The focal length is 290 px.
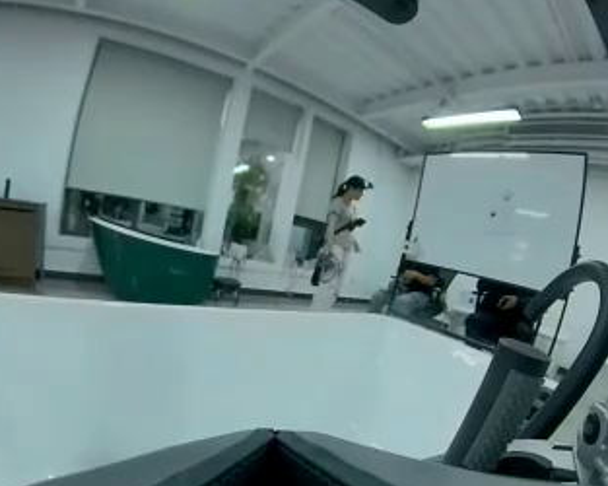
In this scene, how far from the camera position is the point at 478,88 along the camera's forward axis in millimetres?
2694

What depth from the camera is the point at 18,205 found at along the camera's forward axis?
1.669 m

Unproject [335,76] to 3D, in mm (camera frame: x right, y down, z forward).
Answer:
(409, -2062, 3486)

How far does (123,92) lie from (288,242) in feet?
8.616

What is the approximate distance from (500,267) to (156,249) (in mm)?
2541

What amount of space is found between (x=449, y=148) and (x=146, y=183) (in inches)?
170.32

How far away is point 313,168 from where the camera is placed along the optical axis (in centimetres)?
403.0

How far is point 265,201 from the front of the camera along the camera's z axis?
12.207 feet

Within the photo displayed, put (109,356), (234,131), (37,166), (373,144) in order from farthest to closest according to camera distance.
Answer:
(373,144), (234,131), (37,166), (109,356)

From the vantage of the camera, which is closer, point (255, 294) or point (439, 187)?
point (439, 187)

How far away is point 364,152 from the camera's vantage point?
175.09 inches

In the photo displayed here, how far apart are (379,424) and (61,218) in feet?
10.551

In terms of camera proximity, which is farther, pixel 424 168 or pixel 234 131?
pixel 234 131

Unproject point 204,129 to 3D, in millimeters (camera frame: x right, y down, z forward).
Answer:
(-1094, -1320, 3167)

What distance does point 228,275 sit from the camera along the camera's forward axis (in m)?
3.450

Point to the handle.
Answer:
(500,401)

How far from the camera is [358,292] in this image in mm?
4787

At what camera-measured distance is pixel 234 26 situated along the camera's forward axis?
106.21 inches
